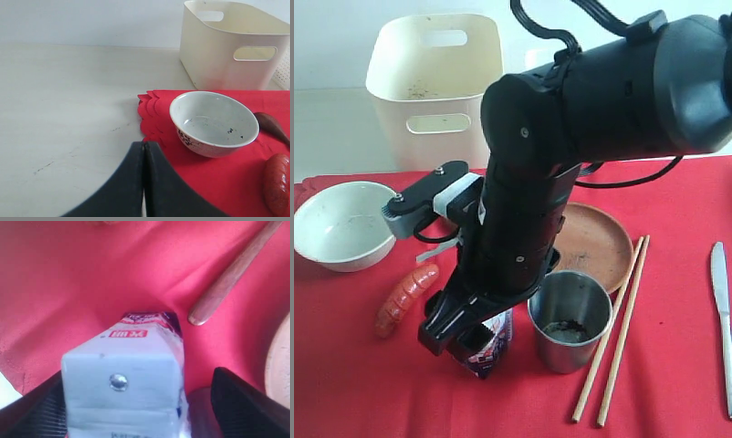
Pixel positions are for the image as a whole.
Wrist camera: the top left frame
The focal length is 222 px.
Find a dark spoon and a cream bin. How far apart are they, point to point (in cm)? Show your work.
Dark spoon: pixel (271, 127), depth ≈ 37.1 cm
Cream bin: pixel (231, 50), depth ≈ 38.9 cm
Difference across the image ≈ 14.4 cm
Depth difference = 38.9 - 37.1 = 1.8 cm
Straight-line distance = √(difference across the image² + depth difference²) = √(14.4² + 1.8²) = 14.5 cm
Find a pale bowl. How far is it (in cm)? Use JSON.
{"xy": [213, 122], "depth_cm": 37.2}
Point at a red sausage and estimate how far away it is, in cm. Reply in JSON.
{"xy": [277, 183], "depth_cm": 26.8}
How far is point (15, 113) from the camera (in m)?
0.403
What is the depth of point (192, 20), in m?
0.456
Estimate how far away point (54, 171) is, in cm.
30.7
